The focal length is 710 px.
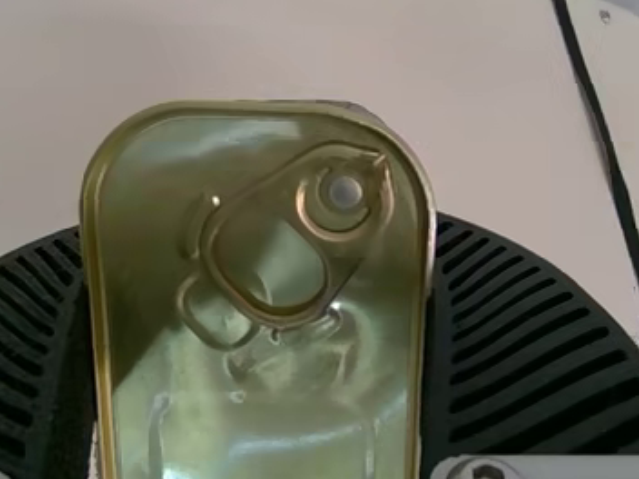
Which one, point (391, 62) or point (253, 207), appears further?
point (391, 62)

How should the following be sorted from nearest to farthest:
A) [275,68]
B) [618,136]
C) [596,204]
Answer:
[275,68] → [596,204] → [618,136]

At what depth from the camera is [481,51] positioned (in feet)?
1.64

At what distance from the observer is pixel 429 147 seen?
432mm

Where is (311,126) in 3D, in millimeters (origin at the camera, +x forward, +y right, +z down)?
(104, -1, -17)

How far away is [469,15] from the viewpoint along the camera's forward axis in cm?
50.4

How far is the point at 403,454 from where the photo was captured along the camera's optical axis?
0.11m

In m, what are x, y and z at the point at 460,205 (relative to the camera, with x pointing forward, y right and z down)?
(0.434, 0.086, -0.021)

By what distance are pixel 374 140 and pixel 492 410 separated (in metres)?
0.04

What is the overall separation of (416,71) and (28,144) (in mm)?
254

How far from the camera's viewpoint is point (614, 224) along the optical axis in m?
0.54

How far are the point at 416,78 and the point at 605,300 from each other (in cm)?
21.2

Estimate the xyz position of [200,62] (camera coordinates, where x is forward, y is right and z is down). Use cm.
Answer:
(34.1, -5.8, -8.6)

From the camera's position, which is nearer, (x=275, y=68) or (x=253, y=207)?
(x=253, y=207)

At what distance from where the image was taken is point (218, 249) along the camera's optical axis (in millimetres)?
109

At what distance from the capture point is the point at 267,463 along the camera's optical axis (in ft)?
0.38

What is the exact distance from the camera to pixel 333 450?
0.11 metres

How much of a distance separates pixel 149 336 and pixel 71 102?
209 mm

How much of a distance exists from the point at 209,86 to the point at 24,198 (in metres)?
0.11

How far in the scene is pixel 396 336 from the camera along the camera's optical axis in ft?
0.36

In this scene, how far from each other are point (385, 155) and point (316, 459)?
0.163 ft

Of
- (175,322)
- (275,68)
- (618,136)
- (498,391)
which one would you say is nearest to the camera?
(498,391)

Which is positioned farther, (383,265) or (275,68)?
(275,68)
